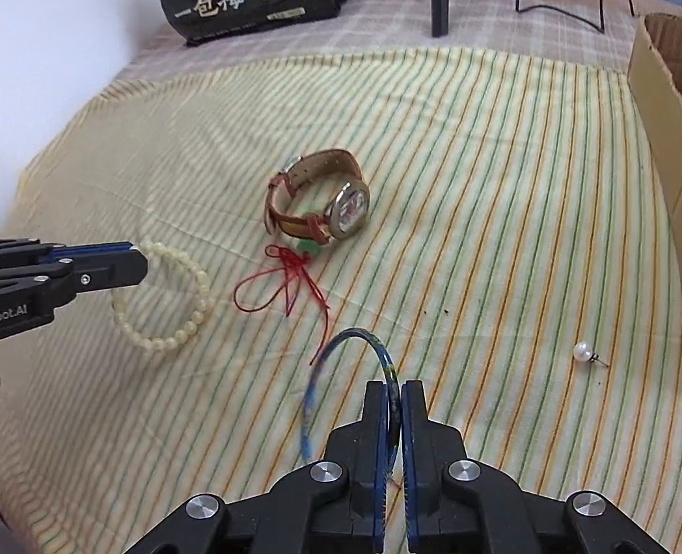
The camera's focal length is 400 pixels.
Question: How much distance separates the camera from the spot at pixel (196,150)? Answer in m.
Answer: 0.303 m, roughly.

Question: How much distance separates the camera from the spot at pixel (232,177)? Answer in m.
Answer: 0.270 m, roughly.

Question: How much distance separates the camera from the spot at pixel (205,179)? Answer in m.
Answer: 0.281 m, roughly.

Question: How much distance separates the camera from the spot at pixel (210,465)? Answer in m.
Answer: 0.174 m, roughly.

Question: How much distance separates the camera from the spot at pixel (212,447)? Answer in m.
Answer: 0.178 m, roughly.

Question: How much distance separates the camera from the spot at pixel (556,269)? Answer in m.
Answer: 0.171 m, roughly.

